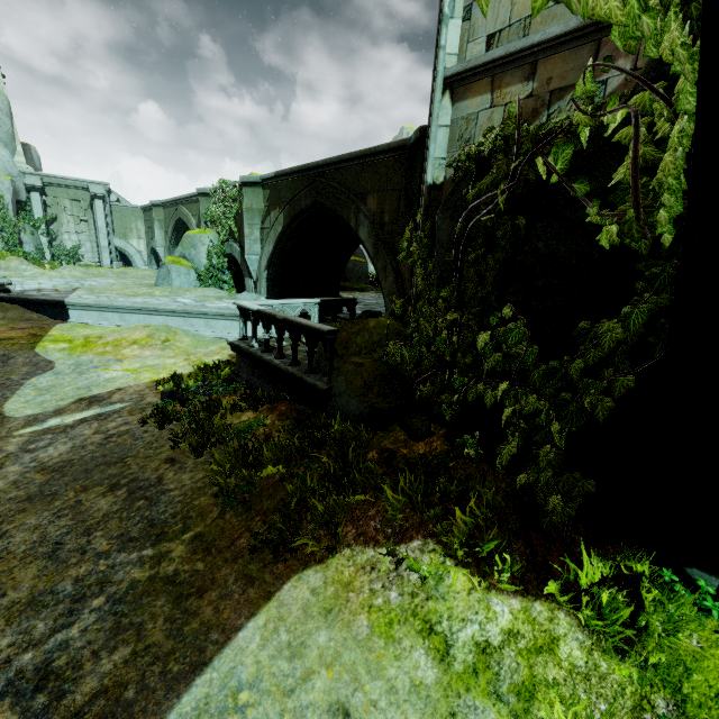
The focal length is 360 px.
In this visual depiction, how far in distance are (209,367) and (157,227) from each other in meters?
21.5

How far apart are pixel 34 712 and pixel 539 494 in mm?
4551

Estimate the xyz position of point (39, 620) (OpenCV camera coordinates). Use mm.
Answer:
(-2884, 2357, 3244)

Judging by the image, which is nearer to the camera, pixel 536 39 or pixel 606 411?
pixel 606 411

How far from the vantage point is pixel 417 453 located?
4473mm

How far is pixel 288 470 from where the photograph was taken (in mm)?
4770

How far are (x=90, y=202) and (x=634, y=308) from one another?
33949 millimetres

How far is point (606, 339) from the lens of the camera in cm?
315

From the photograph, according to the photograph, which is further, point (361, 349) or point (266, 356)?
point (266, 356)

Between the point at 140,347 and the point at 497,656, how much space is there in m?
12.2

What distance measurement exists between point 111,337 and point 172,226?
14433 mm

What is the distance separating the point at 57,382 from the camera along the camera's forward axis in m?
8.90

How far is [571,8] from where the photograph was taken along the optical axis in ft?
4.71

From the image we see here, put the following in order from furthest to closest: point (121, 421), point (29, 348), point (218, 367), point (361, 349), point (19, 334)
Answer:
point (19, 334)
point (29, 348)
point (218, 367)
point (121, 421)
point (361, 349)

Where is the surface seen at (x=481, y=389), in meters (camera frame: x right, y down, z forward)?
(1.38, 0.34, 4.07)

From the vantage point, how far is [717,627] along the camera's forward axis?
9.63ft

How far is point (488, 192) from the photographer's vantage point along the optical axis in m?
4.38

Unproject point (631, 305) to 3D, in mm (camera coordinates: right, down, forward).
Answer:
(2396, -479, 3162)

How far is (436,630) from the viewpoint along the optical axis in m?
3.01

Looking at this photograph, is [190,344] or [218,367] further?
[190,344]

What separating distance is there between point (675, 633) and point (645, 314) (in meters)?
2.59

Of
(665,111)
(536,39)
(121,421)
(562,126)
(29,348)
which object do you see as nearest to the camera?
(665,111)

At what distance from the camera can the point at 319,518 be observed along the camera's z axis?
12.8 feet
